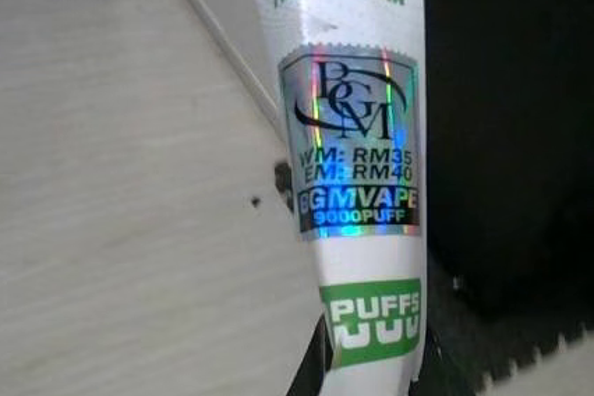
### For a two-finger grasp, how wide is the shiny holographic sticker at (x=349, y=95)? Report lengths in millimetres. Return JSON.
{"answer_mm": 16}

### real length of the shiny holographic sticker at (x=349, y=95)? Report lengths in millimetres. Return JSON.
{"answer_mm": 23}

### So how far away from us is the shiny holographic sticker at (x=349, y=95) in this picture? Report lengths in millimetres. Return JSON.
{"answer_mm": 68}

